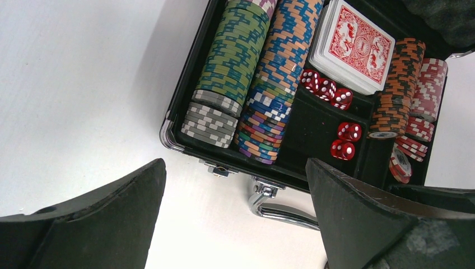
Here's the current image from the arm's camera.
The depth at the metal handle at column 278, row 212 is two hundred thirty-seven millimetres.
The lateral offset of the metal handle at column 278, row 212 from the gripper fingertips is forty millimetres to the right.
